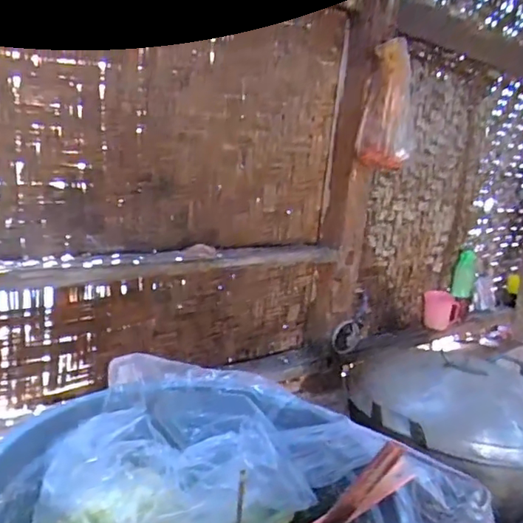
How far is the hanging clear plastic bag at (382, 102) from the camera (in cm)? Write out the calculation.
Edges: (403, 37), (378, 167)
Physical size ≈ 29.9 cm
Size in the image = √((403 − 378)² + (167 − 37)²) = 132 px
Focal length ≈ 550 px
Depth = focal length × physical size / size in the image = 550 × 29.9 / 132 = 124.6 cm
